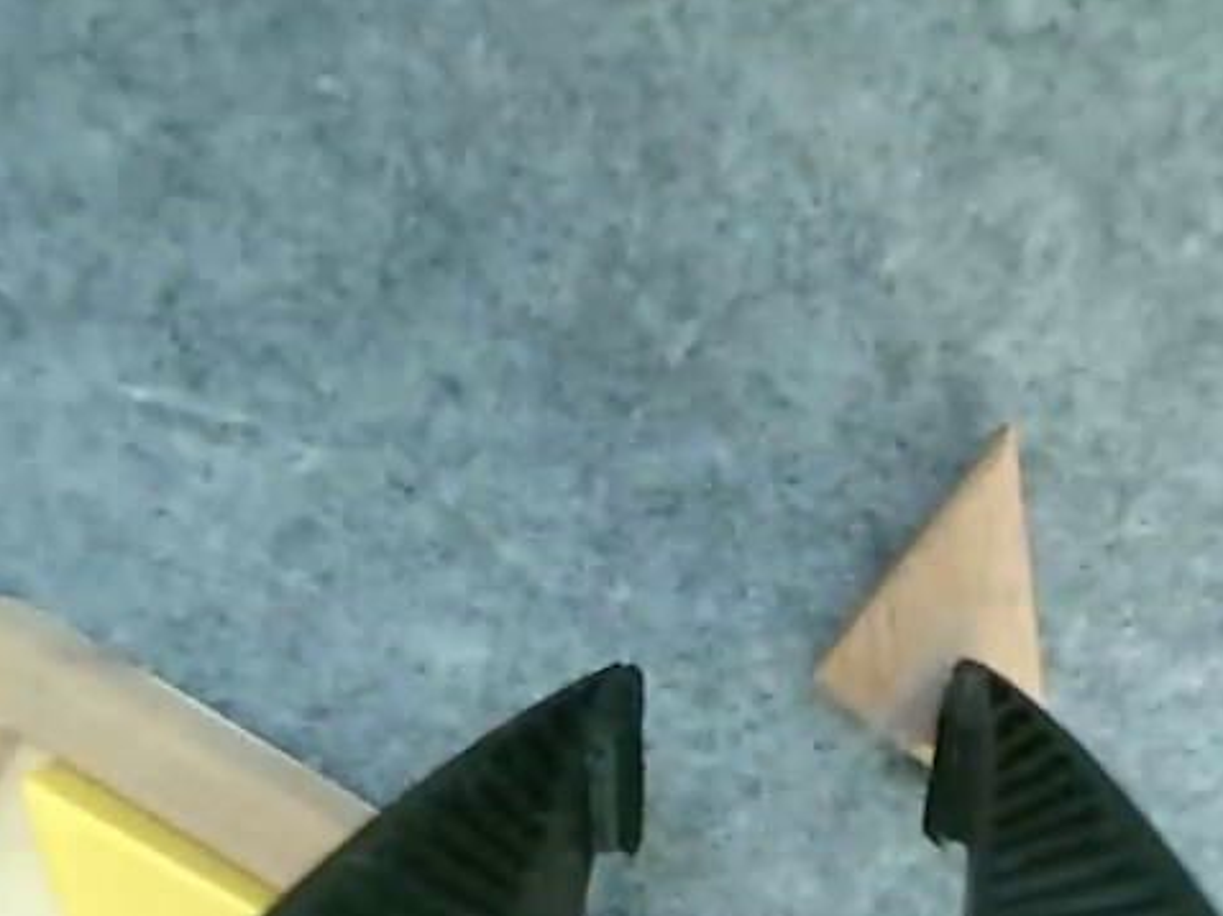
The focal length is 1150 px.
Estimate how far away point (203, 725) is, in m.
0.132
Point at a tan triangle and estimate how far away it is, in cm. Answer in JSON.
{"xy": [945, 602], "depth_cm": 12.9}
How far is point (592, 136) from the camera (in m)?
0.128
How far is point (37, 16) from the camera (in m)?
0.130
